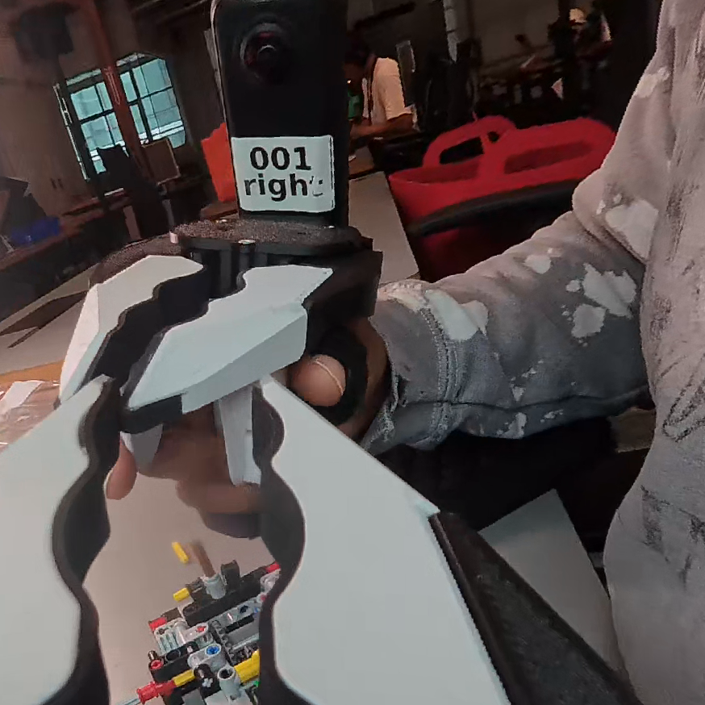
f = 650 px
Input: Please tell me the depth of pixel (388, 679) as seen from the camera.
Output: 70 millimeters
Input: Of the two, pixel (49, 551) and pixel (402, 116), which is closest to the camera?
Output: Pixel (49, 551)
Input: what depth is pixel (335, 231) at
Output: 256 millimeters
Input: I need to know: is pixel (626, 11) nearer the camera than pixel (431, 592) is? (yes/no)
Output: No
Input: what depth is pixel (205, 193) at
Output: 4680 millimeters
